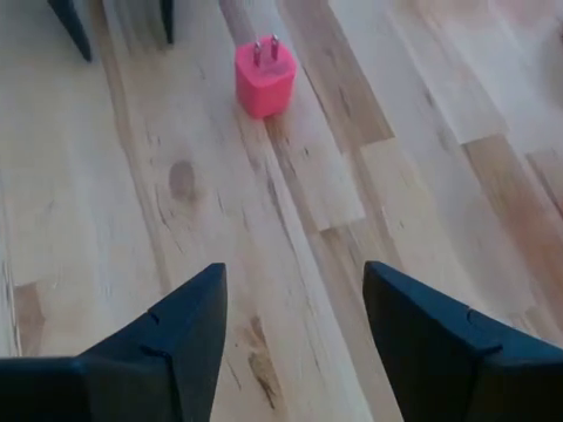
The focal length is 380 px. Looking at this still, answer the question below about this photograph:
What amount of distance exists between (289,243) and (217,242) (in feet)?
0.15

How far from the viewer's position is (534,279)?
0.25m

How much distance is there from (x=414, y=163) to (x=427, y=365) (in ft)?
0.71

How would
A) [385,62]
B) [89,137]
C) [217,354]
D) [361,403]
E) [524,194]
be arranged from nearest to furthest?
1. [217,354]
2. [361,403]
3. [89,137]
4. [524,194]
5. [385,62]

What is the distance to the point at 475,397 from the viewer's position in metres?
0.06

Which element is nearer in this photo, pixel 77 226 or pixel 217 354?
pixel 217 354

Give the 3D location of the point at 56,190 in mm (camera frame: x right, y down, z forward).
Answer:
(-145, -13, 238)

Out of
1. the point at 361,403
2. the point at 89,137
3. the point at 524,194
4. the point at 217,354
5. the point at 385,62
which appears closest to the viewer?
the point at 217,354

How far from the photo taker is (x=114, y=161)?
24.9 centimetres

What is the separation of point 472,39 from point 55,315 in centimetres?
36.6

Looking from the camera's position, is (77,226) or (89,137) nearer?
(77,226)

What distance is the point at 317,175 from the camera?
0.26 metres

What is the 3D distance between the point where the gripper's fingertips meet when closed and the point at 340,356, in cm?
13.5

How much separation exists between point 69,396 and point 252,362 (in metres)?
0.20

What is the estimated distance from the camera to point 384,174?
26.7 centimetres

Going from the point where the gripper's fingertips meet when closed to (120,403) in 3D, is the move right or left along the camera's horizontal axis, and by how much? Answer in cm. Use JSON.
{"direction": "left", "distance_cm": 2.5}

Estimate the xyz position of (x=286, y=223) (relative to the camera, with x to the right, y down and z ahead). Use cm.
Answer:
(0.3, 0.8, 24.7)

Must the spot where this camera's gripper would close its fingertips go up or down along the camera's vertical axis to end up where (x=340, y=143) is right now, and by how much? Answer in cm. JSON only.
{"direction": "up", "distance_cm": 6.6}

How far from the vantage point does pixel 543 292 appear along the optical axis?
250 mm

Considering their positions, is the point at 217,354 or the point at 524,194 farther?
the point at 524,194

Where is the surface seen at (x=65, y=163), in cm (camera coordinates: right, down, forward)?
(-14.3, -3.2, 24.4)

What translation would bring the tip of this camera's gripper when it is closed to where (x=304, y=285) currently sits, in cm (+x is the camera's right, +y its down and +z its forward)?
(0.8, 2.7, 12.6)

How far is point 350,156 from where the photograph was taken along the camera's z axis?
0.881ft

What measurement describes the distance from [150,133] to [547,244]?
0.919ft

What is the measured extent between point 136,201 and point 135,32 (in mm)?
139

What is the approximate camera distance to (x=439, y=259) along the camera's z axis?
0.25 metres

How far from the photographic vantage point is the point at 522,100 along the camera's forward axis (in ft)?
0.98
